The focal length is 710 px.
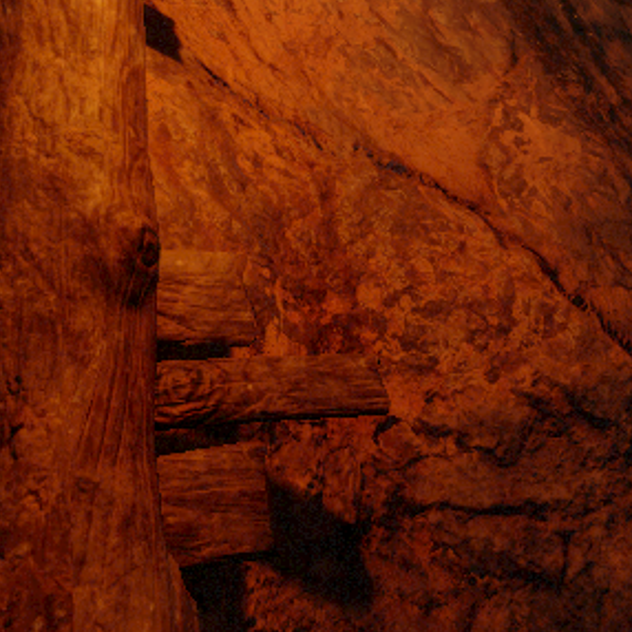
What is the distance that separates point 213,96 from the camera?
99.0 inches

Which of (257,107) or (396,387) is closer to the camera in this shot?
(396,387)

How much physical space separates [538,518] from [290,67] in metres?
2.04

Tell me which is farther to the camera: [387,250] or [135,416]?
[387,250]

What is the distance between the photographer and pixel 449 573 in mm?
2427

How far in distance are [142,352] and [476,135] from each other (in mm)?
2160

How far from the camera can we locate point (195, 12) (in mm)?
2784

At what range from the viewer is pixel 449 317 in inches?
104

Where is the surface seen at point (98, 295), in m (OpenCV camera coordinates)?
(-0.42, -0.05, 1.42)

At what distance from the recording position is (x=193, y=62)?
2.56 metres

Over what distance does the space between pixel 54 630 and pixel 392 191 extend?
2060mm

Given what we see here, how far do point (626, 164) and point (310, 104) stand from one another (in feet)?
5.47

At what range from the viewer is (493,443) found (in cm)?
259

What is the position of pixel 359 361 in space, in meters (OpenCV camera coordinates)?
(0.12, 0.11, 1.93)

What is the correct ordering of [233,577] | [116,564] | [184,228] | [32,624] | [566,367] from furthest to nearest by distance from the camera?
1. [566,367]
2. [184,228]
3. [233,577]
4. [116,564]
5. [32,624]

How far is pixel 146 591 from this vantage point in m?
1.29

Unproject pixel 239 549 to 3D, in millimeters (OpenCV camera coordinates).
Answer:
(-159, 493, 1636)

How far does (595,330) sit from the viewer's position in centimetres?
274

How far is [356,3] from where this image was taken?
3.27 m

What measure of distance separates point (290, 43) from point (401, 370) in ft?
5.02

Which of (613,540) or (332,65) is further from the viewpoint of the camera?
(332,65)

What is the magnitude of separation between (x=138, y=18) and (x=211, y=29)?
3.71 ft

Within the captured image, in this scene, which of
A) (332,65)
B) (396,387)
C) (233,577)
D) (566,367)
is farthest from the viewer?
(332,65)
